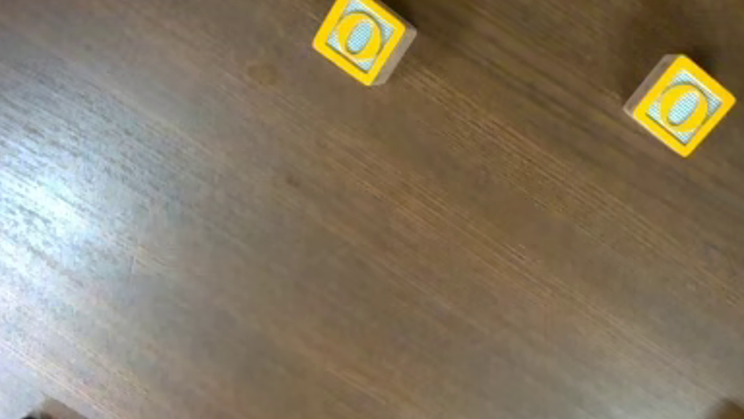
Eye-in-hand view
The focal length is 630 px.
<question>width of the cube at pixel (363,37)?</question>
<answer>roughly 1.4 inches</answer>
